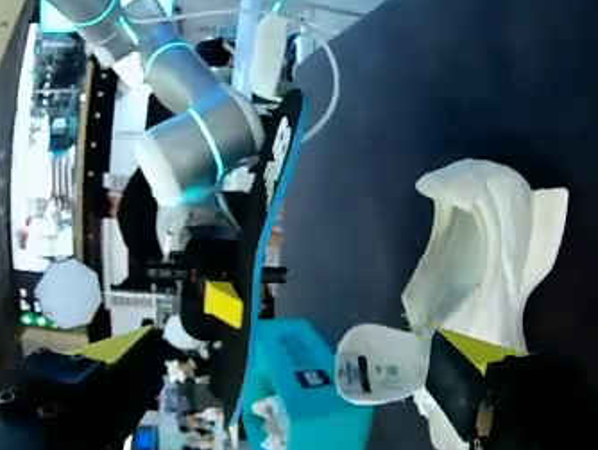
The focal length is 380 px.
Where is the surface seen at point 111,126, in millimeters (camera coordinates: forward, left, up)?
(6458, 3594, 1825)

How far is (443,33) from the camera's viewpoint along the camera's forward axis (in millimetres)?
405

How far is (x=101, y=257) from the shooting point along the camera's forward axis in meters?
6.531

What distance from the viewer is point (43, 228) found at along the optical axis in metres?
5.804

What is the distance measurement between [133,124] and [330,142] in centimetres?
690.8

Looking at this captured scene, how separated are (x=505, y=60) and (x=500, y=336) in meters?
0.261

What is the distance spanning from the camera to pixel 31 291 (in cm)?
581.3

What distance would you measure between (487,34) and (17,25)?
725.1cm

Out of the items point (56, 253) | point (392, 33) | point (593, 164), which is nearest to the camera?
point (593, 164)

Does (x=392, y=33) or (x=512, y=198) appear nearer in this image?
(x=512, y=198)

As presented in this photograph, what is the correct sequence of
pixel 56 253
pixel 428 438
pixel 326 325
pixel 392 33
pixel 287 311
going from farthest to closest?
pixel 56 253
pixel 287 311
pixel 326 325
pixel 392 33
pixel 428 438

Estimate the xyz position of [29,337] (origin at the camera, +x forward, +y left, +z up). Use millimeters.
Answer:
(5868, 5272, -2358)

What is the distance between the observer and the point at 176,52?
1.770 feet

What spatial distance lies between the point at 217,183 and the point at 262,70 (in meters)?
1.397

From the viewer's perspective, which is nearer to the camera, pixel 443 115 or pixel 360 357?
pixel 360 357

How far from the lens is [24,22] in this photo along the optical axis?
4638 mm

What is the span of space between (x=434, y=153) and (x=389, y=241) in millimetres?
154

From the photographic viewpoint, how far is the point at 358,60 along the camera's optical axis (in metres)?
0.644

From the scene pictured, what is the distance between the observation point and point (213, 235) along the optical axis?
1.377 ft

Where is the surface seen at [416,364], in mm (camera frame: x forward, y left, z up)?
(294, -98, -119)

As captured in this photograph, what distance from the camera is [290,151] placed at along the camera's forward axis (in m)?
0.221

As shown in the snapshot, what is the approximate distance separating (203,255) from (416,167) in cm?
29.7

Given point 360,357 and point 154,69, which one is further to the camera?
point 154,69
